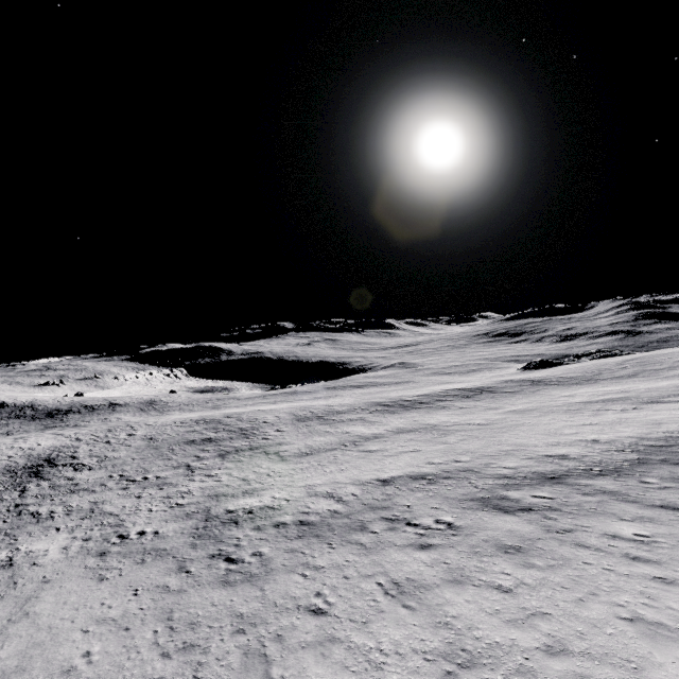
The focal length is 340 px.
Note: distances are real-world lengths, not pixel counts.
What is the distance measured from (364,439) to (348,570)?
20790 mm

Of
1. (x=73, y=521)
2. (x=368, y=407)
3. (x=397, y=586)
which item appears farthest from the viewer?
(x=368, y=407)

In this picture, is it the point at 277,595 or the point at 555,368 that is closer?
the point at 277,595

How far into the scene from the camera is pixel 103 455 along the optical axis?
1410 inches

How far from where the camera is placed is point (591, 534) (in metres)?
11.3

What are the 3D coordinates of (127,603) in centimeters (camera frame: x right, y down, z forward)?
(-759, 945, 1217)

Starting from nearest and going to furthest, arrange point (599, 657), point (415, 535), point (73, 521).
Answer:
point (599, 657)
point (415, 535)
point (73, 521)

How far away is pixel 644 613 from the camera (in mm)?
7941

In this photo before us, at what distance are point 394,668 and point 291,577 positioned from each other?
17.0ft

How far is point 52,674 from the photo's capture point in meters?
9.40

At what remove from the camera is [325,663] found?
805cm

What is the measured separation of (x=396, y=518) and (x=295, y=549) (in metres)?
4.46

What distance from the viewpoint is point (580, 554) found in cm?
1041

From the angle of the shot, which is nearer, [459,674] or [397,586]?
[459,674]

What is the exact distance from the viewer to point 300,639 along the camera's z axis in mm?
8945

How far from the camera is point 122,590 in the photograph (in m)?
13.1

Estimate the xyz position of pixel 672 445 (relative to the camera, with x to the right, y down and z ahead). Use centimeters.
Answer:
(1751, 556, 1788)

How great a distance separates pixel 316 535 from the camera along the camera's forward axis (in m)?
14.6

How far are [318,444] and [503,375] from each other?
61.0 m

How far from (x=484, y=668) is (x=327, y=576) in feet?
18.4

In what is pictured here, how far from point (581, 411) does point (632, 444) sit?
11434 mm

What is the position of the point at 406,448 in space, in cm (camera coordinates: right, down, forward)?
(529, 853, 2664)

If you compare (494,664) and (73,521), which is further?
(73,521)
